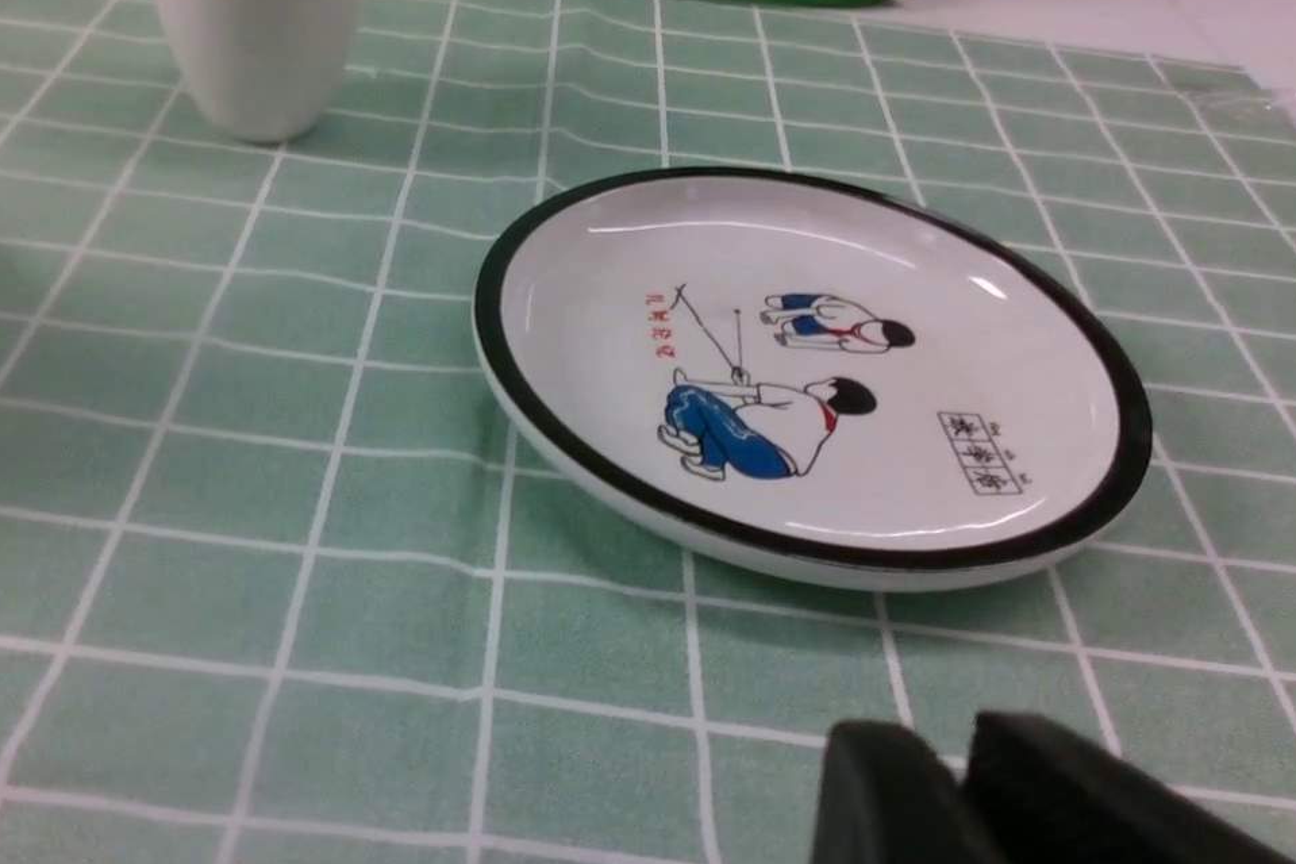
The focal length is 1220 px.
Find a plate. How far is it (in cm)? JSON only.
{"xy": [792, 364], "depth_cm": 37.4}
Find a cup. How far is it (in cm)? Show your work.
Pixel: (258, 33)
Endpoints: (177, 62), (346, 62)
Apparent size = 346 - 177 = 169 px
Actual size ≈ 5.9 cm
Distance = focal length * actual size / apparent size = 1220 * 5.9 / 169 = 42.6 cm
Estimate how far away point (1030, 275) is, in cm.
39.6
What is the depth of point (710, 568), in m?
0.314
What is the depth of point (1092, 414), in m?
0.351
